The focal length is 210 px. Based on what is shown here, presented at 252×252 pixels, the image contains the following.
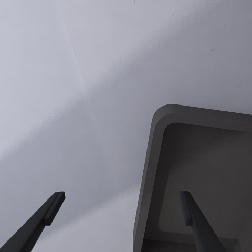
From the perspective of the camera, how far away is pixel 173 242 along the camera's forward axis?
0.714ft

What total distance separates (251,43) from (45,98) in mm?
166

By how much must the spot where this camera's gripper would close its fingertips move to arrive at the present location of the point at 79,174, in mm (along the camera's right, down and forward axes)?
(-41, 7, 82)

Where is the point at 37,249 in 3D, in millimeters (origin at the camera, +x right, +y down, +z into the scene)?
(-94, 133, 237)

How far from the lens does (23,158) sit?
19.9 centimetres

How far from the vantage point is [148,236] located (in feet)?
0.713

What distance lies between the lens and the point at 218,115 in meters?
0.155

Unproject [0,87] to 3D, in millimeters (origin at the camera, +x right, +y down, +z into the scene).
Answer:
(-100, -30, 178)

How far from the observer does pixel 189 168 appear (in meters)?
0.188

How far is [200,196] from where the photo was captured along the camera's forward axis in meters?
0.197

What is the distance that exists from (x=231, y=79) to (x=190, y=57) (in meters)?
0.038

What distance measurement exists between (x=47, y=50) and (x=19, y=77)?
1.29 inches

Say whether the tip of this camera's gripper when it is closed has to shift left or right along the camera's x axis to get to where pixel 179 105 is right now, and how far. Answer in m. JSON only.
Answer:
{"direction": "right", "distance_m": 0.045}

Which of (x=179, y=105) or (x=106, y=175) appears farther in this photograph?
(x=106, y=175)

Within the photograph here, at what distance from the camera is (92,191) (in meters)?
0.208

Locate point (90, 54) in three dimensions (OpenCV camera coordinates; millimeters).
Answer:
(-27, -54, 163)

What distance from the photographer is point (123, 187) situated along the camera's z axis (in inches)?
7.95

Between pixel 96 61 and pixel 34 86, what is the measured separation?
0.180ft

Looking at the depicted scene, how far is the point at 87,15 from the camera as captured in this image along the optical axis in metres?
0.154

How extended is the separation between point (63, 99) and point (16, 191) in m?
0.105

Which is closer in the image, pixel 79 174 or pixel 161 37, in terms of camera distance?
pixel 161 37

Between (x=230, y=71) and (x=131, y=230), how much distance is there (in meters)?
0.178

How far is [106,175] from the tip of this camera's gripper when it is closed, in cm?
8.3
